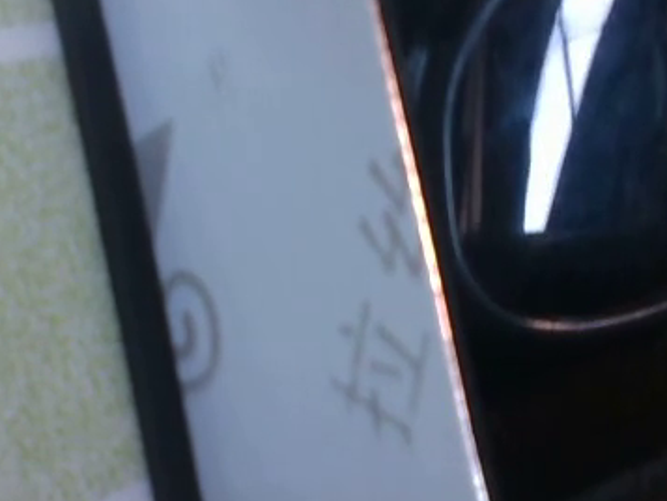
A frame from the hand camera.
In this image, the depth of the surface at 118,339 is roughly 10 cm.
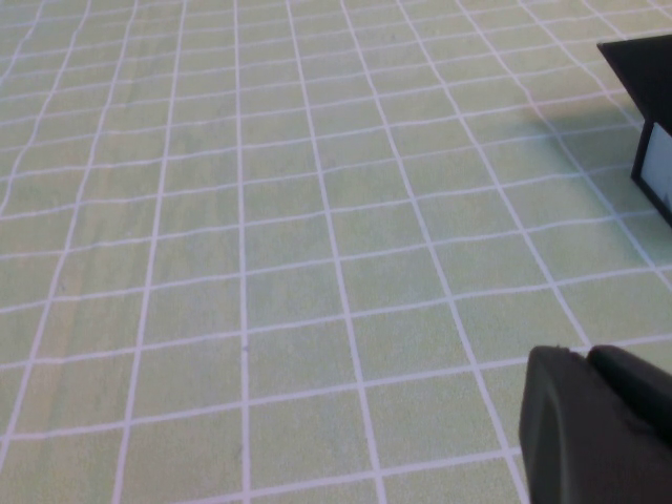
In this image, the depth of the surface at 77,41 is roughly 56 cm.
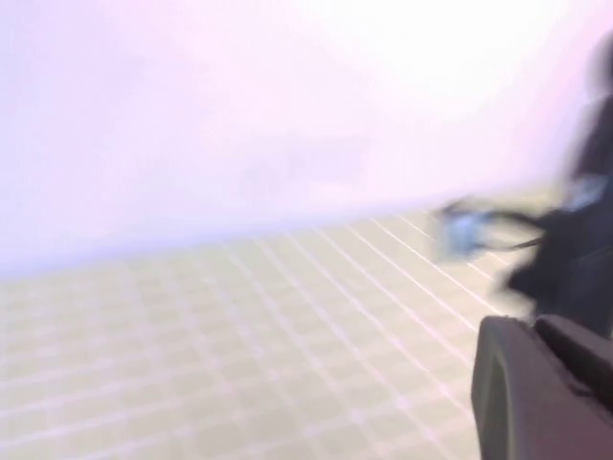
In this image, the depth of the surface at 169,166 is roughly 71 cm.
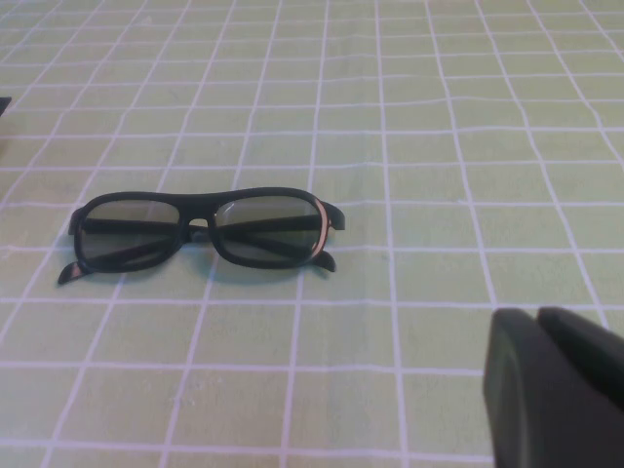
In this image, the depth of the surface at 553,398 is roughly 8 cm.
